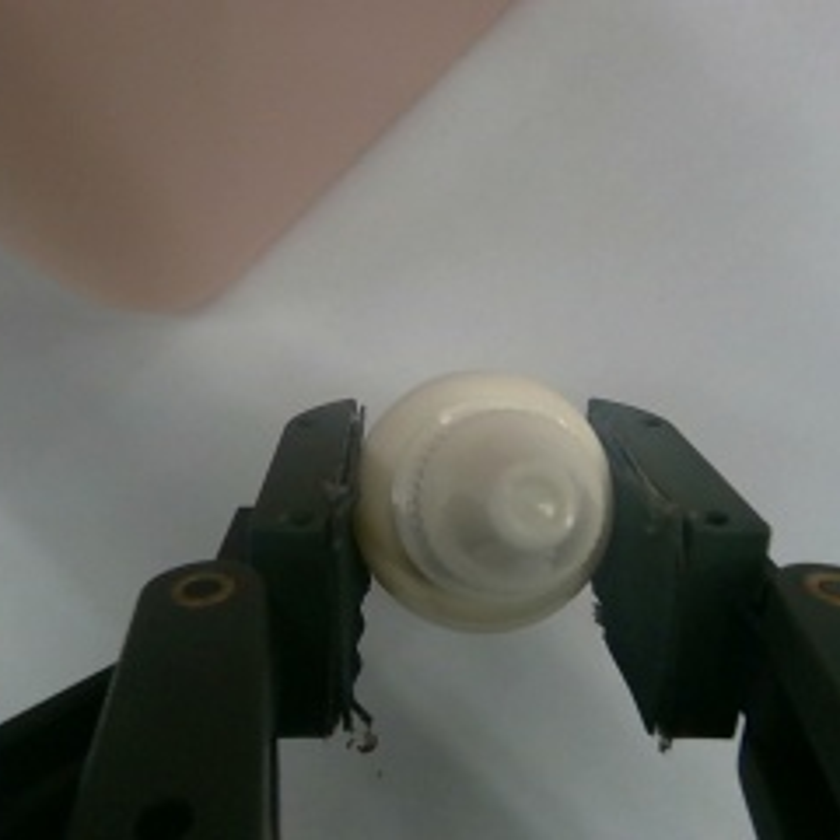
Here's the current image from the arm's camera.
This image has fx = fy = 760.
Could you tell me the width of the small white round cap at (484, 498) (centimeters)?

Edge to edge, the small white round cap at (484, 498) spans 2.8 cm.

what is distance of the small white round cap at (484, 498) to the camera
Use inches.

The small white round cap at (484, 498) lies at roughly 3.2 in from the camera.

